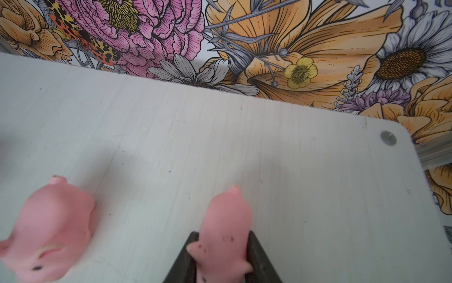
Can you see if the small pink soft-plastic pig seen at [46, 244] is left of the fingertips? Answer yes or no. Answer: Yes.
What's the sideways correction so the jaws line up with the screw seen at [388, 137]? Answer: 14.5 cm right.
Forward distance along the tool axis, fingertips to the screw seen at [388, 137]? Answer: Approximately 6.3 cm.
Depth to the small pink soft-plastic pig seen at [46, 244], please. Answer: Approximately 7.6 cm.
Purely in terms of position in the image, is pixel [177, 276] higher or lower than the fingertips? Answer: Lower.
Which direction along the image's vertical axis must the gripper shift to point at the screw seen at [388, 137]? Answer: Up.
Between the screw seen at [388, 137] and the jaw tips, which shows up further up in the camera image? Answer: The screw seen at [388, 137].
